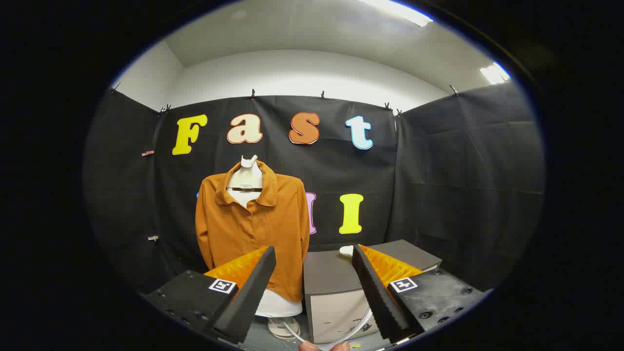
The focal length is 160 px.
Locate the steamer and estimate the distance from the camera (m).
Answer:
(346, 251), 0.590 m

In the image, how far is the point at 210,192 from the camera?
485 millimetres

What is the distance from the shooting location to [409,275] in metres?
0.076

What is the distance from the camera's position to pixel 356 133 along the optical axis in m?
0.994

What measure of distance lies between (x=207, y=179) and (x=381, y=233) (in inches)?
44.27

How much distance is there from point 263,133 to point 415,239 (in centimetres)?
127.4

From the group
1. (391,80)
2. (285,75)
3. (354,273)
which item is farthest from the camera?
(391,80)

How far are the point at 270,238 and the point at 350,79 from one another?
4.519 feet

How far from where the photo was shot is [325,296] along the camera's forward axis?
1.129 ft

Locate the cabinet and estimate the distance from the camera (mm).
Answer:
[331,282], 405 mm

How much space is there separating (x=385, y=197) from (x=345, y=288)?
0.821 m

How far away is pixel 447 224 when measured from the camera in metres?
0.664

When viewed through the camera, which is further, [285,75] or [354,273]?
[285,75]

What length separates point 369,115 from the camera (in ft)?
3.381

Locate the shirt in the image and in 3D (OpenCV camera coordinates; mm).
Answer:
(253, 224), at (-212, 165, 495)

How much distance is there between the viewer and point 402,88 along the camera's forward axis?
1110mm

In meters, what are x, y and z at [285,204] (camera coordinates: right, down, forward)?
(-0.102, 0.084, 0.523)

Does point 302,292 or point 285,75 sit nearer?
point 302,292

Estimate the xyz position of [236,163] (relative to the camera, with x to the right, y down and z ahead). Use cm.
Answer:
(-47.8, -12.7, 86.3)

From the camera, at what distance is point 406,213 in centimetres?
96.4
